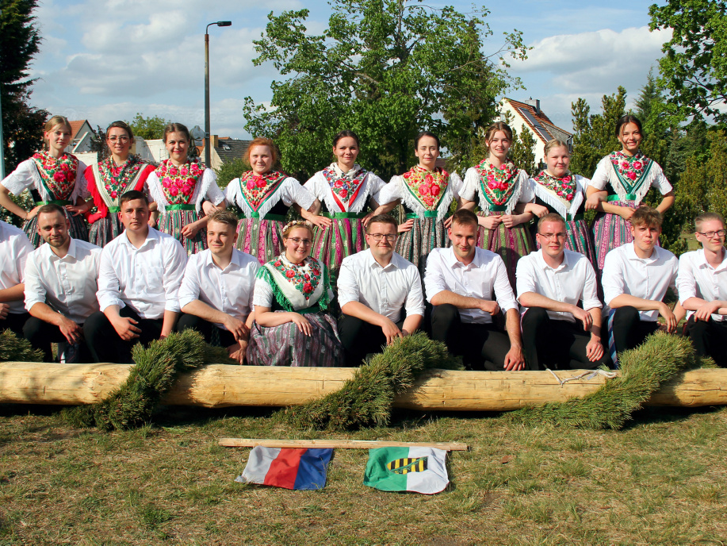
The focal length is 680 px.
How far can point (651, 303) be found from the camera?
3935mm

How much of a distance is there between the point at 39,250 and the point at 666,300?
6.78 metres

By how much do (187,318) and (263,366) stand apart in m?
0.67

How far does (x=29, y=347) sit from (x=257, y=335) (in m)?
1.24

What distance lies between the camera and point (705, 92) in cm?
1675

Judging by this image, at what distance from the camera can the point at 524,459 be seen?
2869 mm

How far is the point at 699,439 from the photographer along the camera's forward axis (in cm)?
311

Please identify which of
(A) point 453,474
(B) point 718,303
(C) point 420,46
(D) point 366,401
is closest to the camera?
(A) point 453,474

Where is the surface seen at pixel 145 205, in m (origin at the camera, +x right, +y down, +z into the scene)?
(-1.36, -0.42, 4.27)

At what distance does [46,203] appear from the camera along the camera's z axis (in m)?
4.84

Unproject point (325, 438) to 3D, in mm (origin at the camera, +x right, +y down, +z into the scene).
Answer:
(-178, 774, 3175)

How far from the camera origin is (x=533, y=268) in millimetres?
4148

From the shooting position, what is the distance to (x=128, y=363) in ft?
12.6

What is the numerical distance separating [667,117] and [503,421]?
52.0 ft

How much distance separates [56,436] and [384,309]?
1879 millimetres

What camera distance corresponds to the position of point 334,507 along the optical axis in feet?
8.11

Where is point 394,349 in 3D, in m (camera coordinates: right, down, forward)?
(0.15, 0.38, 3.37)

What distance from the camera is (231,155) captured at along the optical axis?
140 feet

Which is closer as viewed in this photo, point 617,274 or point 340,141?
point 617,274

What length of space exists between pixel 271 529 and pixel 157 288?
7.36 ft

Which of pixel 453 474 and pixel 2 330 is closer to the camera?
pixel 453 474

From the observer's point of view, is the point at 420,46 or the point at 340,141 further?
the point at 420,46

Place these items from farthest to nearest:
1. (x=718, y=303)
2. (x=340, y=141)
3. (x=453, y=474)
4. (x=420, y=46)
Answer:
1. (x=420, y=46)
2. (x=340, y=141)
3. (x=718, y=303)
4. (x=453, y=474)
